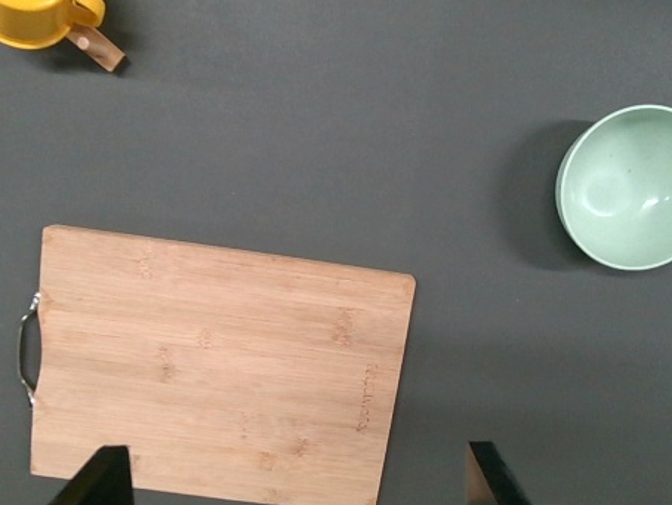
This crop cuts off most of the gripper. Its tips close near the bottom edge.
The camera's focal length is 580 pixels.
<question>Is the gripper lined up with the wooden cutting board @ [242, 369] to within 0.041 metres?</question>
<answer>no</answer>
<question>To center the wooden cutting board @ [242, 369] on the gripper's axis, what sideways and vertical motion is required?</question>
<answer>7.8 centimetres to the left / 6.6 centimetres down</answer>
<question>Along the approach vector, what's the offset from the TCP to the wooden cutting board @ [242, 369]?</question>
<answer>around 35.6 centimetres</answer>
